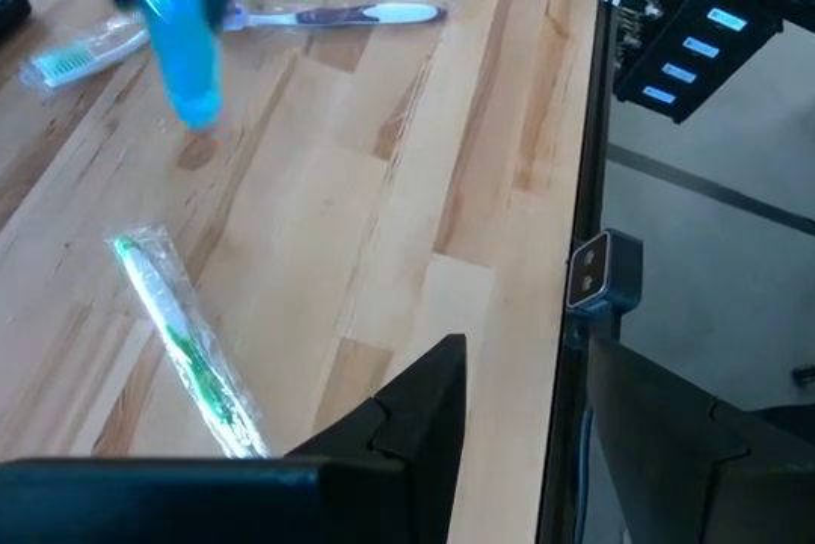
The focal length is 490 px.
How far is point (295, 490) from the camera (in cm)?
3.5
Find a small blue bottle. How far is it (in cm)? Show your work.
Position in the image: (183, 38)
Edge pixels: (162, 69), (218, 51)
Size in the image = sqrt((218 - 162)^2 + (69 - 51)^2) = 59 px
Actual size: about 2.1 cm
Distance from the camera = focal length * actual size / size in the image = 490 * 2.1 / 59 = 17.4 cm
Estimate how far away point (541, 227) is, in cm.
35.1
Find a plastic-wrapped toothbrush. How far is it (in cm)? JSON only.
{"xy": [142, 248], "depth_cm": 26.4}
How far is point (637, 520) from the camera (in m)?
0.080
